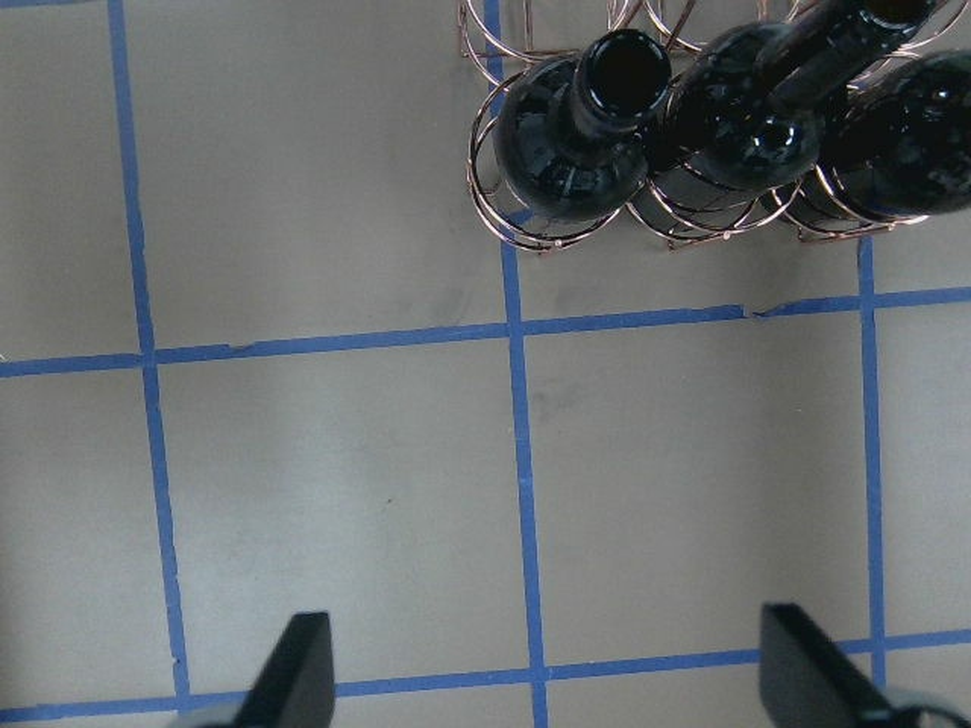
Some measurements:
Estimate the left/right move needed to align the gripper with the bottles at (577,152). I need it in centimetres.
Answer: Something like 2.2 centimetres to the right.
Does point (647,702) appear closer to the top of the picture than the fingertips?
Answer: No.
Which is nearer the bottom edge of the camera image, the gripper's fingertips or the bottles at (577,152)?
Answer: The gripper's fingertips are nearer the bottom of the camera image than the bottles at (577,152).
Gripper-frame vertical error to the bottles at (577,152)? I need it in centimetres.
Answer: The gripper should go 13.1 centimetres up.
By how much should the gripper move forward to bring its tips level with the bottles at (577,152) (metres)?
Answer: That'd be 0.127 metres.
